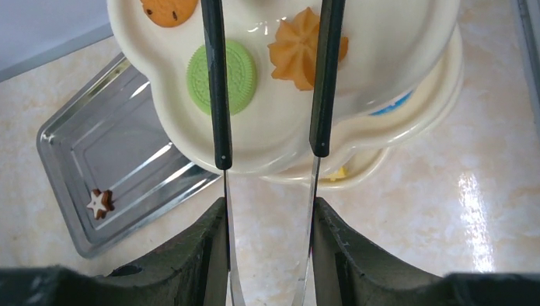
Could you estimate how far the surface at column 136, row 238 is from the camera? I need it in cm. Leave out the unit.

54.3

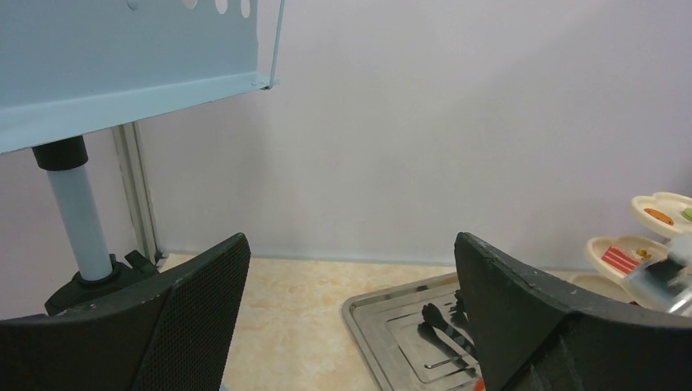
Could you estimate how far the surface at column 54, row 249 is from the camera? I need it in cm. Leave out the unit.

49.7

